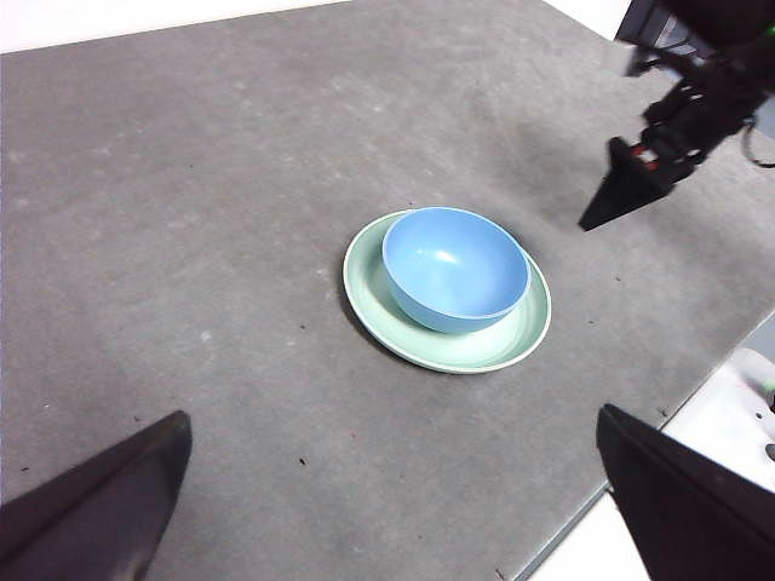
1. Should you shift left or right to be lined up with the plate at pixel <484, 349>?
Right, no doubt.
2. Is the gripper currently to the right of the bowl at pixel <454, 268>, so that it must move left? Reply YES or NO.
NO
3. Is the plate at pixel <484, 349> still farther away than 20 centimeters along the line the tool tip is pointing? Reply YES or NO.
YES
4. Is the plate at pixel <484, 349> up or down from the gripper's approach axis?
It's down in the gripper's frame.
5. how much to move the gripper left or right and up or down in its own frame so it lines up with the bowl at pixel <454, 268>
Go 5.7 centimeters to the right and 9.8 centimeters down.
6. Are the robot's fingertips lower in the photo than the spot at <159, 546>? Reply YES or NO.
NO.
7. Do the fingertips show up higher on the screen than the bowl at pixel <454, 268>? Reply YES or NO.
NO.
